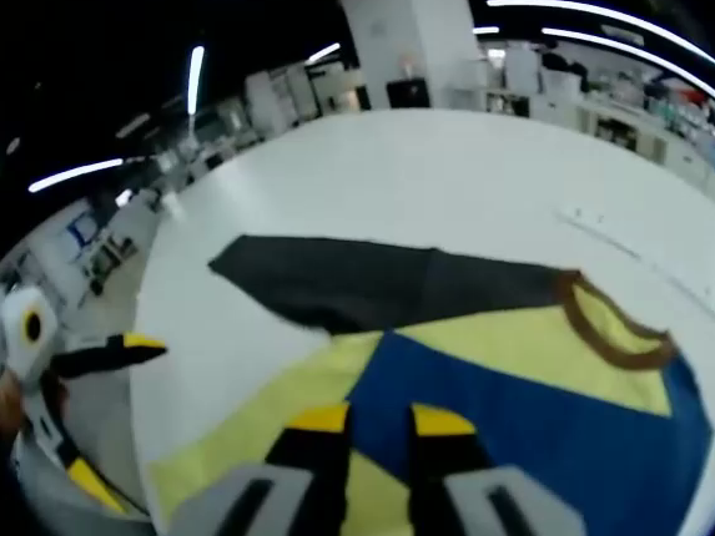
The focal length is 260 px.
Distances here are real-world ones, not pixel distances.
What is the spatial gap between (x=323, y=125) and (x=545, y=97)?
1652mm

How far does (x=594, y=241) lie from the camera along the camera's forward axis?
21.1 centimetres

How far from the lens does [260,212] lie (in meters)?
0.483

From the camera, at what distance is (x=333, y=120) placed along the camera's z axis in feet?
4.335

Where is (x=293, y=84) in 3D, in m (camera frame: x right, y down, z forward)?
(-1.461, -4.070, 4.633)

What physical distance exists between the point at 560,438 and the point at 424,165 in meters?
0.468

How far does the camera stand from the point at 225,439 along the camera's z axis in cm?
16.1

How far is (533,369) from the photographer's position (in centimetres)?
14.1

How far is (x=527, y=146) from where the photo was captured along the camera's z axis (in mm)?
461

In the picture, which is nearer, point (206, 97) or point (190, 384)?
point (190, 384)

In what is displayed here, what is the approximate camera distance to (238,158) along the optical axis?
4.062 ft

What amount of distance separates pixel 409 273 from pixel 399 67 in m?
2.700

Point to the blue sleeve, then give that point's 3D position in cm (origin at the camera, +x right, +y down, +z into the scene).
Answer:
(552, 429), at (11.9, 9.8, 10.5)

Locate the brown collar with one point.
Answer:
[614, 329]

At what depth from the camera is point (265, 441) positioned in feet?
0.508

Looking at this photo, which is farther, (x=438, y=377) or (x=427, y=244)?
(x=427, y=244)

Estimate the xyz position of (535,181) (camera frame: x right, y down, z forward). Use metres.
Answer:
(0.282, -0.145, 0.334)

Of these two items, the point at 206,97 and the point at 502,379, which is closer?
the point at 502,379

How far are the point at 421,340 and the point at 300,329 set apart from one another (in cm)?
11.1
